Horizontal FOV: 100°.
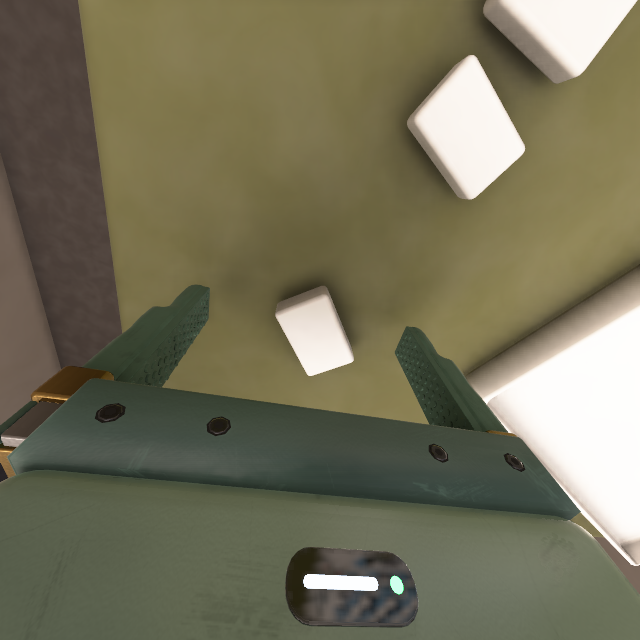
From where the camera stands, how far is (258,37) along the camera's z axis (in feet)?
0.378

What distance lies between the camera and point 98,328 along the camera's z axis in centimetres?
100.4

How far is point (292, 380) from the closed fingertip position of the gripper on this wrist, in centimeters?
7.4

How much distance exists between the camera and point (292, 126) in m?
0.131

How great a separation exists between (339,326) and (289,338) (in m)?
0.033

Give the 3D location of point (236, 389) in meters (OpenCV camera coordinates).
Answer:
(-0.066, 0.055, 0.211)

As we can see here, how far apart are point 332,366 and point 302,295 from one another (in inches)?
2.08

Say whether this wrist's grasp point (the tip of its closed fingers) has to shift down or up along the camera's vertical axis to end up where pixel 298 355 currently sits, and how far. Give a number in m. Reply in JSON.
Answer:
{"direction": "down", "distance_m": 0.022}

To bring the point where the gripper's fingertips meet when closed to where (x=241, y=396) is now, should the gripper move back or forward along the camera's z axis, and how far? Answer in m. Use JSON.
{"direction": "forward", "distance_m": 0.062}

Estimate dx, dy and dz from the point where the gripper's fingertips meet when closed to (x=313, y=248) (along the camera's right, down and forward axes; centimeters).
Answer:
(0.2, -4.4, 0.7)

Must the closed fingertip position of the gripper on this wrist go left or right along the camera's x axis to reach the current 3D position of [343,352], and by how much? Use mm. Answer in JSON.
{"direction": "right", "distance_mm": 21}

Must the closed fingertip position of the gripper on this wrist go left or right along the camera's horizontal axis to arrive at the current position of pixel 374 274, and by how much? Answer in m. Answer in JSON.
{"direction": "right", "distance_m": 0.041}

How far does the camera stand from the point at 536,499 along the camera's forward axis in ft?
0.190

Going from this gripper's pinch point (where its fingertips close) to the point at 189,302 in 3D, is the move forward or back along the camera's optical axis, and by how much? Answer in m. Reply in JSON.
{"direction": "back", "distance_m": 0.031}

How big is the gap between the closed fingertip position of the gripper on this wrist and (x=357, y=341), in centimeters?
5.5

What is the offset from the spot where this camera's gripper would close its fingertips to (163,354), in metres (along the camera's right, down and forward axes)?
(-0.051, 0.011, -0.056)

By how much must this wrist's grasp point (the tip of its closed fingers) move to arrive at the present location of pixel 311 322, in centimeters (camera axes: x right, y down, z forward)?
(0.1, 0.0, 1.1)

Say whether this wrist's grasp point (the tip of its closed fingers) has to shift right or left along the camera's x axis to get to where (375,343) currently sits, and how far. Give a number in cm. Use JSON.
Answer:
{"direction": "right", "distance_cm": 4.7}

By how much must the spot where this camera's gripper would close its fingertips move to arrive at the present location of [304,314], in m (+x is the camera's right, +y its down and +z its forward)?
(-0.004, -0.005, 0.008)

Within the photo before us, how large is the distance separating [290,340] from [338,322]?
33mm
